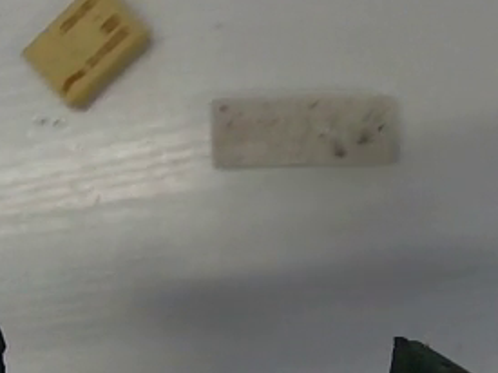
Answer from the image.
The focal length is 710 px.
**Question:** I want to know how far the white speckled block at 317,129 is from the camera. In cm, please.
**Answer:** About 21.1 cm.

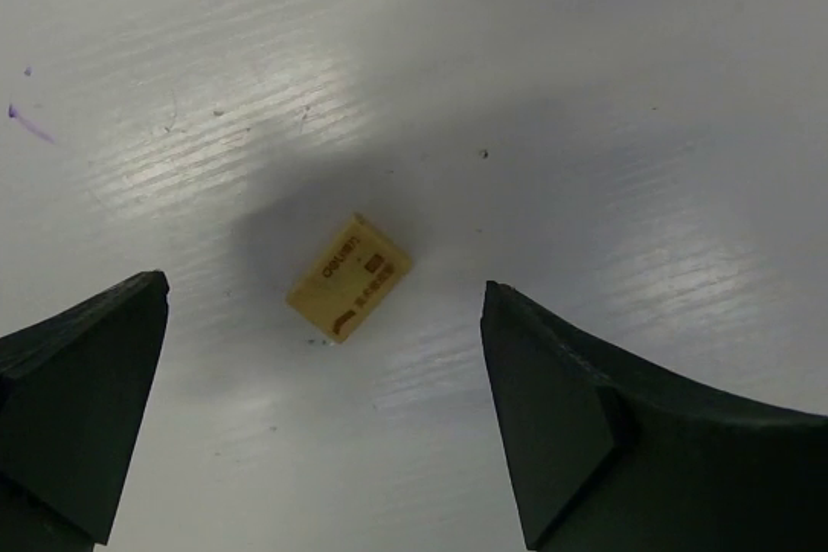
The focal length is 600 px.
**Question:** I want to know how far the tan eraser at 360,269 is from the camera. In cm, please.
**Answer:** About 16.9 cm.

